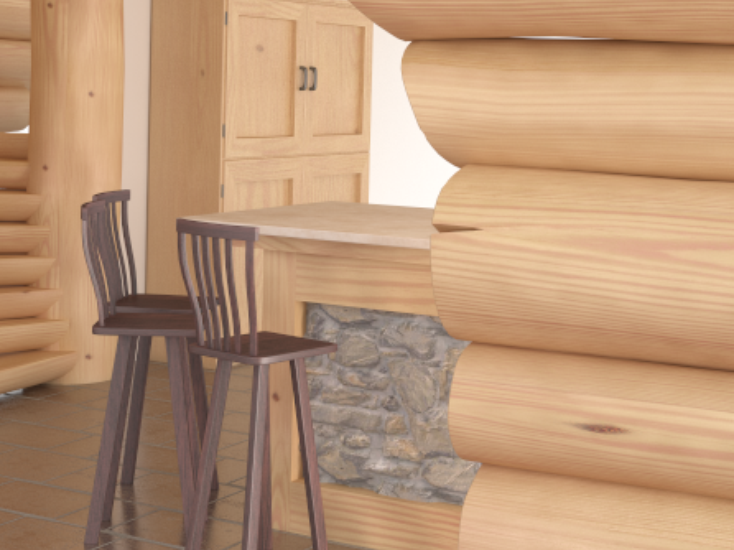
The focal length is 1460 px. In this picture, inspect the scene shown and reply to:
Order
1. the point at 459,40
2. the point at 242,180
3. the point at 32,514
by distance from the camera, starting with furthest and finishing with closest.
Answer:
the point at 242,180
the point at 32,514
the point at 459,40

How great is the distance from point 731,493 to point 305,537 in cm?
288

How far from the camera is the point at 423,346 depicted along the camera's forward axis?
570 cm

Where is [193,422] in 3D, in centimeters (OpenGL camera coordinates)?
(-71, -60, -611)

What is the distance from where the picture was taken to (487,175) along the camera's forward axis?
3688 mm

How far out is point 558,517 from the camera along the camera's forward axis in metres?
3.58

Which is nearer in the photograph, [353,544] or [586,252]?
[586,252]

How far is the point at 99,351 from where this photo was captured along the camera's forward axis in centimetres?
890

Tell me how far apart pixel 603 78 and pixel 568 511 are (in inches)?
41.5

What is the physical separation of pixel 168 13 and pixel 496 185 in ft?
19.7

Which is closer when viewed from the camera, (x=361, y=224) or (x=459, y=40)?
(x=459, y=40)

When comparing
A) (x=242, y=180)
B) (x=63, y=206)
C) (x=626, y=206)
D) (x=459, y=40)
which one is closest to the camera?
(x=626, y=206)

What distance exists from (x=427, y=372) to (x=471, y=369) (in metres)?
2.02

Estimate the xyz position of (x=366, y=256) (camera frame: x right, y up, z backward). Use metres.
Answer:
(0.00, 0.08, -5.70)

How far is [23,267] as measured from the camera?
8.69 metres

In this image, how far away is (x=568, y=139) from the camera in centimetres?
357

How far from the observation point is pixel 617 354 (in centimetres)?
357

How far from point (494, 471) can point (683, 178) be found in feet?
2.91

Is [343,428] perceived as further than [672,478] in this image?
Yes

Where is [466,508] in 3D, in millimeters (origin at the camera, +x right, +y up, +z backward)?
(251, -579, -3703)

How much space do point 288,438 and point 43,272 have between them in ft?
10.6

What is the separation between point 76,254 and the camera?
879 cm

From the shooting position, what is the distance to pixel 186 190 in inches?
367
